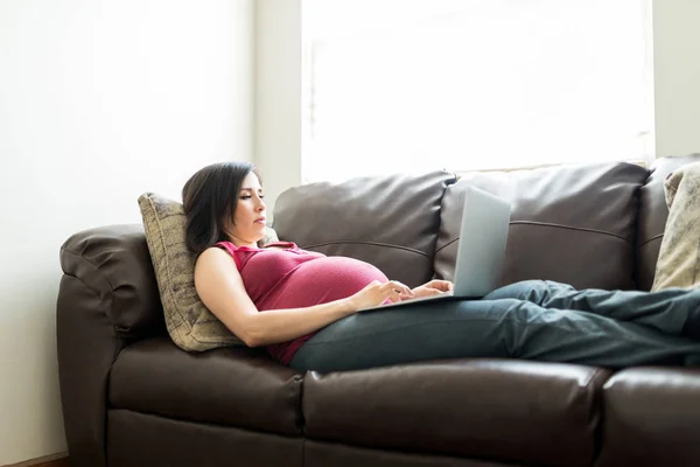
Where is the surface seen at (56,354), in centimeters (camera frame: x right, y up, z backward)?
(-86, -35, -220)

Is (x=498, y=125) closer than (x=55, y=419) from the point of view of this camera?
No

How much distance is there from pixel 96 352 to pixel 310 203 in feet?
2.68

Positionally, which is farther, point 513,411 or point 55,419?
point 55,419

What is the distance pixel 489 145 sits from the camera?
8.93ft

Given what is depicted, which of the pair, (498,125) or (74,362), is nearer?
(74,362)

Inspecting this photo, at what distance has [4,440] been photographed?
2.05 meters

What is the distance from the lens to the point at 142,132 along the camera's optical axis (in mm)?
2576

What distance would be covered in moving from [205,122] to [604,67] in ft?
4.81

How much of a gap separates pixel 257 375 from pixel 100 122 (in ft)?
3.84

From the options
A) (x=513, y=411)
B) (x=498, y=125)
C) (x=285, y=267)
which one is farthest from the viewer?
(x=498, y=125)

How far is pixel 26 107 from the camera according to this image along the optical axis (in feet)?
7.03

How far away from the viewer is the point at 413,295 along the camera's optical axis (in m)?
1.73

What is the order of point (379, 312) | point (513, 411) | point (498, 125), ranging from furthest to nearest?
point (498, 125), point (379, 312), point (513, 411)

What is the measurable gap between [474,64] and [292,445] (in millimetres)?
1701

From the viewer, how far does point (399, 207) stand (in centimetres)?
229

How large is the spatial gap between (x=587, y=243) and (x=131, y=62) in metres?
1.60

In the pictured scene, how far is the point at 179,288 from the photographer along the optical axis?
1893mm

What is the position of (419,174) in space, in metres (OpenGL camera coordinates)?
(0.22, 0.18, -2.36)

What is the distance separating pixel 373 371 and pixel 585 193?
2.82 feet

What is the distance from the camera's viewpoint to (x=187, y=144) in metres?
2.79

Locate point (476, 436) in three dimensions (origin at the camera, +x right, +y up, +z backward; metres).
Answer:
(0.22, -0.36, -1.33)

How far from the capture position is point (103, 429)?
1.89m
